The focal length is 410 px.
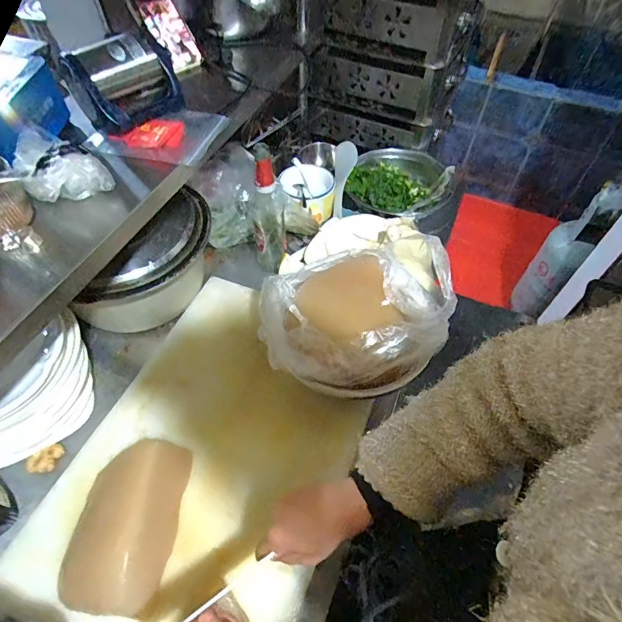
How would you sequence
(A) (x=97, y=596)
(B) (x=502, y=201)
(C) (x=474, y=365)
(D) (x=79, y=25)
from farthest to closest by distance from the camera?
(B) (x=502, y=201) → (D) (x=79, y=25) → (A) (x=97, y=596) → (C) (x=474, y=365)

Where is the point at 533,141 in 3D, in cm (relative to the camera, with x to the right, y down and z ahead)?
(120.6, -91.7, 224.2)

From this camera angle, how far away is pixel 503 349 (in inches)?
15.78

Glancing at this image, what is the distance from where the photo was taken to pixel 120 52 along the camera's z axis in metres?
0.601

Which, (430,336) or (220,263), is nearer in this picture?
(430,336)

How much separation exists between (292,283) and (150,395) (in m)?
0.304

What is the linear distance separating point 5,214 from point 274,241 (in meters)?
0.469

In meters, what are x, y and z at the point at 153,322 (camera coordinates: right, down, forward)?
(-0.285, 0.022, 0.748)

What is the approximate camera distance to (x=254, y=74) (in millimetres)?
923

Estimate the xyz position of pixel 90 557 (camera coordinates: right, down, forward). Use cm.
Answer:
(-27.4, 30.7, 50.9)

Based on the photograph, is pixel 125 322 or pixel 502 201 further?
pixel 502 201

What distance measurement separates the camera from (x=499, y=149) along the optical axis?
2313 mm

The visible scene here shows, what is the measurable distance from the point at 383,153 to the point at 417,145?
0.098 meters

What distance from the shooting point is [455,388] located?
0.415 meters

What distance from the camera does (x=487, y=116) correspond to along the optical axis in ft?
7.117

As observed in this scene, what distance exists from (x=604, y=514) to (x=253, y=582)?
1.484 feet

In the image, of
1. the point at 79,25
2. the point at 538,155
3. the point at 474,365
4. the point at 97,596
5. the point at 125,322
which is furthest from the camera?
the point at 538,155

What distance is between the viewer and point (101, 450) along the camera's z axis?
63.2 centimetres

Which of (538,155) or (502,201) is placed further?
(502,201)

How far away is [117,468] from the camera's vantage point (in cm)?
58.5

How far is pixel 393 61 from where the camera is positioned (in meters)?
0.894

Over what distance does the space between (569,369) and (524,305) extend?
1.549 meters

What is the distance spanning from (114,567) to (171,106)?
647 mm
